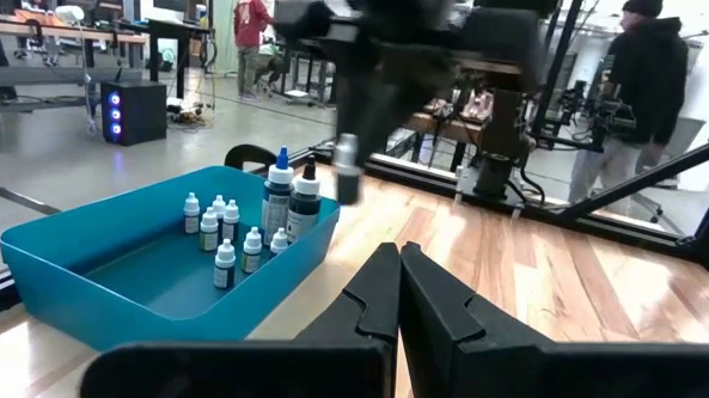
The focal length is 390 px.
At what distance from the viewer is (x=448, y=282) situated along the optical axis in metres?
0.078

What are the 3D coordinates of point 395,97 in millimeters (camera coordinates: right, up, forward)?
(27, 66, 251)

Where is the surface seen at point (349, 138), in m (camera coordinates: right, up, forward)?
(-0.003, 0.041, 0.259)

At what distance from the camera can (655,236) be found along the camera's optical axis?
0.696 metres

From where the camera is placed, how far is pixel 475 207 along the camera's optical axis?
2.444 ft

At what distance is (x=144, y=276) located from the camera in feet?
1.262

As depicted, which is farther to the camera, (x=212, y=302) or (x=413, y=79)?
(x=212, y=302)

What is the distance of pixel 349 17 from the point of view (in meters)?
0.256

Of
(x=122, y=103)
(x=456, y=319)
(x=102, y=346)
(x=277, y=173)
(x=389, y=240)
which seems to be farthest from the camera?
(x=122, y=103)

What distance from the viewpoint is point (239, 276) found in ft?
1.339

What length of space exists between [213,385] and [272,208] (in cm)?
43.2

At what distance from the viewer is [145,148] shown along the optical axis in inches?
124.35

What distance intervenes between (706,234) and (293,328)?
716 mm

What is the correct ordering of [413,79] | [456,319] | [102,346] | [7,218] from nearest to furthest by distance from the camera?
[456,319] < [413,79] < [102,346] < [7,218]

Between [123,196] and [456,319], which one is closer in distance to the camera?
[456,319]

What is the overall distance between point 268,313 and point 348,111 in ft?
0.708

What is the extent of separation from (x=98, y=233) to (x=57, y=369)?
13.7cm

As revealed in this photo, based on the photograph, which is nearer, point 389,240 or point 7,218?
point 389,240

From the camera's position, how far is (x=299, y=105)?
15.375ft

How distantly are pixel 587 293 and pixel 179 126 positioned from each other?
392.8 centimetres

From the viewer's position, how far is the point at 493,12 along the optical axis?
0.201 metres

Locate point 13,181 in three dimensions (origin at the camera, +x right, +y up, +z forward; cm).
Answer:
(-200.4, 10.6, 232.6)

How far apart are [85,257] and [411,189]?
56.0cm
